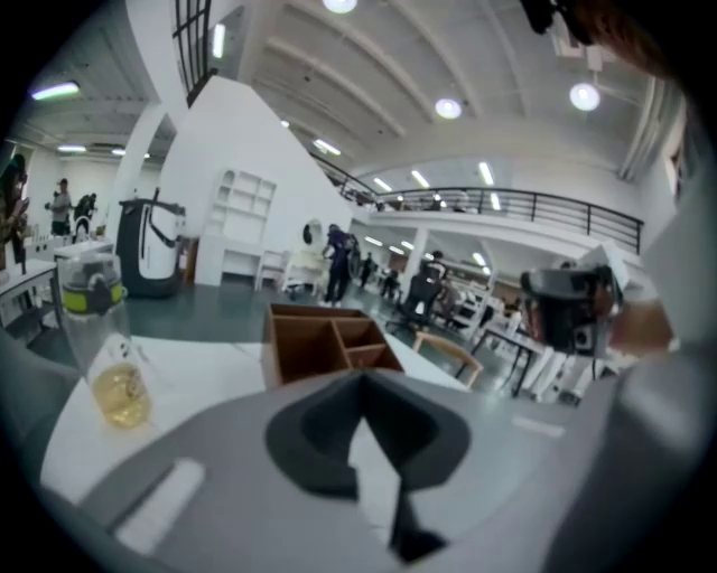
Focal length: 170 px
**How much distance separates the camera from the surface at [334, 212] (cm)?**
I'd say 360.8 cm.

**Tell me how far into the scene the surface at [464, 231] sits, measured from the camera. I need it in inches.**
The depth is 136.5 in.

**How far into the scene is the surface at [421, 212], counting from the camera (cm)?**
Roughly 421.4 cm.

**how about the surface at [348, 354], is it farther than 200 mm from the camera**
Yes.

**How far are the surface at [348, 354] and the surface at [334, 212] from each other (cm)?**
About 385.3 cm apart.

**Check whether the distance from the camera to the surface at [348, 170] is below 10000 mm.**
Yes.

